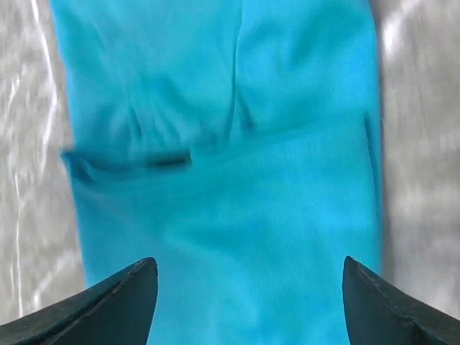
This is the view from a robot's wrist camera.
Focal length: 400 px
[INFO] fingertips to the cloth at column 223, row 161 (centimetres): 9.6
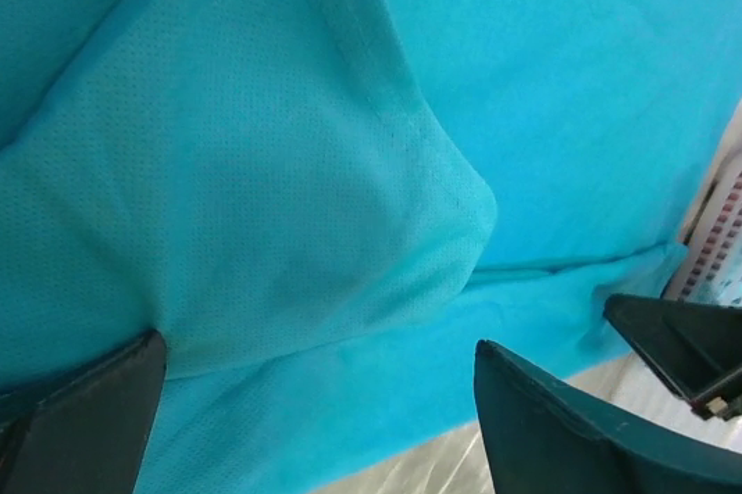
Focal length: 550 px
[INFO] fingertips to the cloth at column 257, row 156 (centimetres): 5.5
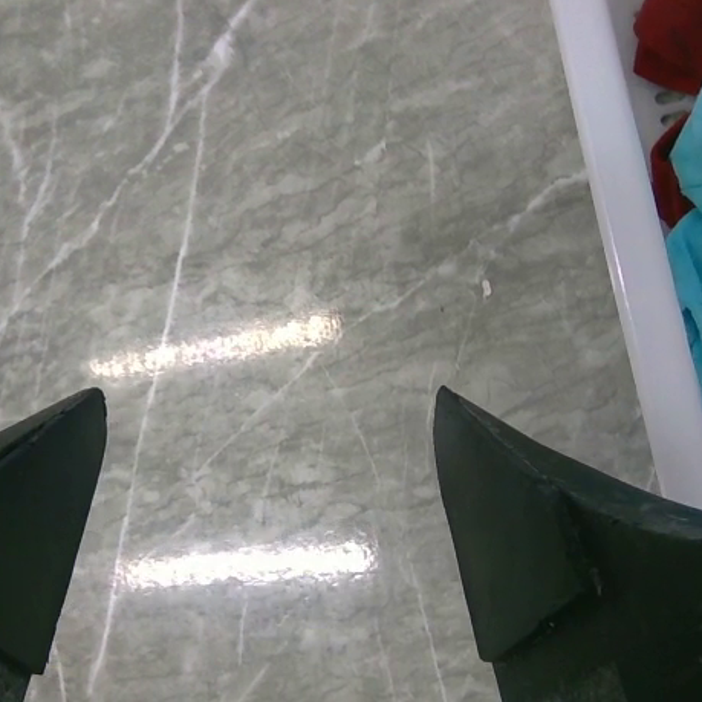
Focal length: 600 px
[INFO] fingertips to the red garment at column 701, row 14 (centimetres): 23.0
